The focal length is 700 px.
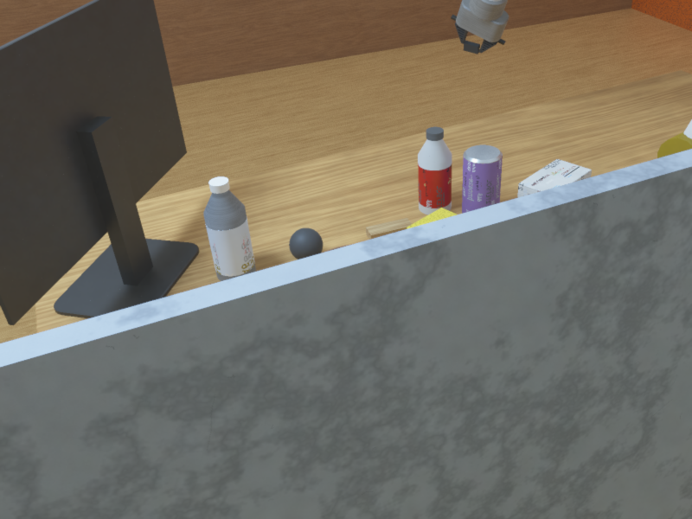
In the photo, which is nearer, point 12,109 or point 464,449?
point 464,449

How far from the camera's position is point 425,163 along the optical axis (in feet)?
4.034

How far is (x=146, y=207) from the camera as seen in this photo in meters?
1.386

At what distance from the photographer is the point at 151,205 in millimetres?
1390

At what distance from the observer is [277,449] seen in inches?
18.21

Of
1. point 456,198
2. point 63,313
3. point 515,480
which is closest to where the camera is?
point 515,480

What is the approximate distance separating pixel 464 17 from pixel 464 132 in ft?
0.826

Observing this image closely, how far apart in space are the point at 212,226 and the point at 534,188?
0.488 metres

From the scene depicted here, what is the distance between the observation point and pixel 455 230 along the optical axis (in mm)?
430

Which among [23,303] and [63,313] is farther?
[63,313]

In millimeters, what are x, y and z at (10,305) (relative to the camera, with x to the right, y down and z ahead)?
(-432, 60, 909)

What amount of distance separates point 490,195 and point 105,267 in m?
0.669

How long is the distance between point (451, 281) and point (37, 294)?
706mm

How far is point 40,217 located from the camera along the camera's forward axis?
0.948m

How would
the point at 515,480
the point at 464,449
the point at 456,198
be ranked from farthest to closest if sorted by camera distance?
the point at 456,198
the point at 515,480
the point at 464,449

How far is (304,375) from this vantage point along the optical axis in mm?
438

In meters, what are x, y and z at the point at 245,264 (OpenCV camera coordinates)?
(-0.163, 0.008, 1.139)

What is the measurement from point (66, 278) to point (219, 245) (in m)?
0.294

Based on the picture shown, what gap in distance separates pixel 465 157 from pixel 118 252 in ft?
1.942

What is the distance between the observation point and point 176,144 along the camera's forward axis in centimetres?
128.2

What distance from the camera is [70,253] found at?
1.017 meters

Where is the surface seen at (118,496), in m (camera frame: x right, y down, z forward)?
(-0.139, 0.145, 0.431)
